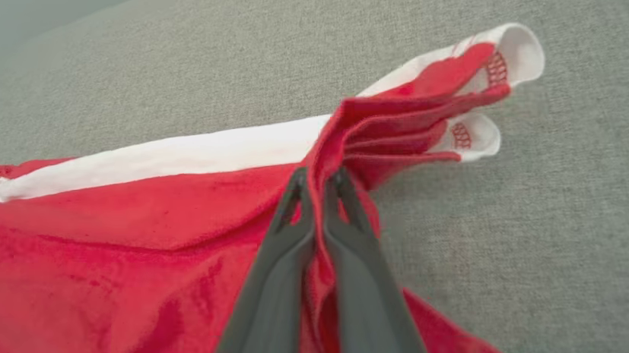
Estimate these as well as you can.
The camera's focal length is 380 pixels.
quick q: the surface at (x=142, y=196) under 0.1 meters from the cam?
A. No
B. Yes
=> A
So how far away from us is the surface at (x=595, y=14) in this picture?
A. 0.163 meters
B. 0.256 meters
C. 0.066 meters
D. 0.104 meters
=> A
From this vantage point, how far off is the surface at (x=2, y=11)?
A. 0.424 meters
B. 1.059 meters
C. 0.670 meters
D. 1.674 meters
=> C
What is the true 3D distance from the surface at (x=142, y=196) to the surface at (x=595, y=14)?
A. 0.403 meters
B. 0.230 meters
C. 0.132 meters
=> B
